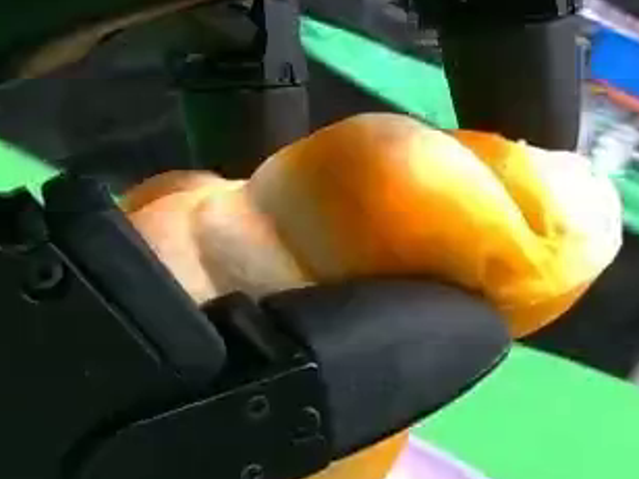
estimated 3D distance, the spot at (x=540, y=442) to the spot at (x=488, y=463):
52 mm.
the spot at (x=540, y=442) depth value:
429 mm.
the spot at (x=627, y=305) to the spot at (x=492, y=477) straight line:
645 mm.
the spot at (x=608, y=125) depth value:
983 mm.
